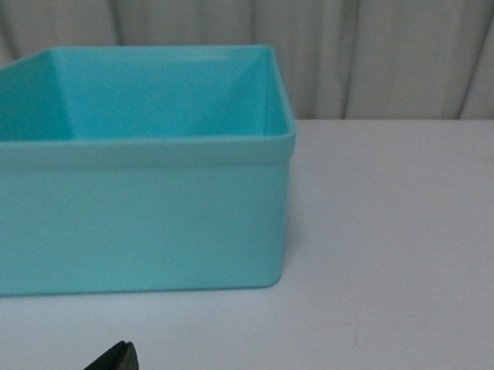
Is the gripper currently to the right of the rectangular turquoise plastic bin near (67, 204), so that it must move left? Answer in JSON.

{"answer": true}

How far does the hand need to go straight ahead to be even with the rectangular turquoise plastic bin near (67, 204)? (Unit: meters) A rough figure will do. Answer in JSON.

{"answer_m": 0.19}

